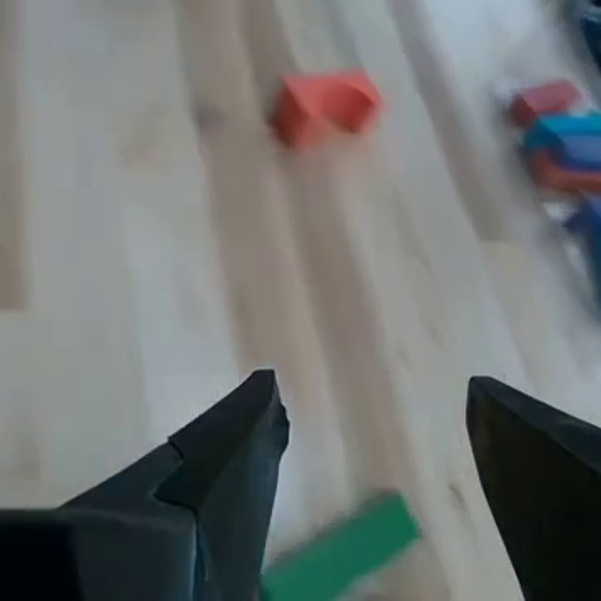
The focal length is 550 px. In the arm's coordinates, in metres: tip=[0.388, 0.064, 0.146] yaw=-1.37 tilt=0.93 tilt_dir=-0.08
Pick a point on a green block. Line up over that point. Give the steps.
Green block: pixel (344, 543)
Where the gripper would land: (233, 509)
Error right in the picture ≈ 0.046 m
Error up in the picture ≈ -0.013 m
Picture right, in the arm's axes = (cos(yaw), sin(yaw)) = (cos(-1.37), sin(-1.37)) = (0.199, -0.980)
Picture up, in the arm's axes = (-sin(yaw), cos(yaw)) = (0.980, 0.199)
Move = error right * picture right + error up * picture up = 0.046 * (0.199, -0.980) + (-0.013) * (0.980, 0.199) = (-0.004, -0.048) m
Target = tip + move = (0.388, 0.064) + (-0.004, -0.048) = (0.384, 0.016) m
Length of the move = sqrt((-0.004)^2 + (-0.048)^2) = 0.048 m
Lined up already (within 0.02 m)? 0.048 >= 0.02, so no
